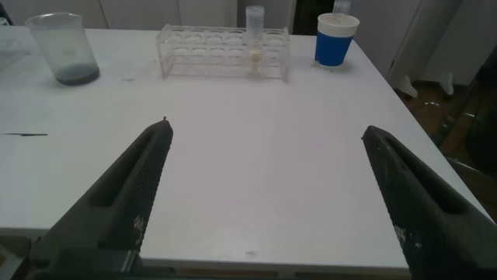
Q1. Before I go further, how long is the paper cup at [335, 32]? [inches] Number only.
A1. 3.6

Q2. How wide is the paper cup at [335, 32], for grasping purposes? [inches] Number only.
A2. 2.4

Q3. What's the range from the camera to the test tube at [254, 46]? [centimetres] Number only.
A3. 45.3

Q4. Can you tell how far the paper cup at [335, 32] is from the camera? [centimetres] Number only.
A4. 46.8

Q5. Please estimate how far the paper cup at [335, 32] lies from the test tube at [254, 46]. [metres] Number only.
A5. 0.157

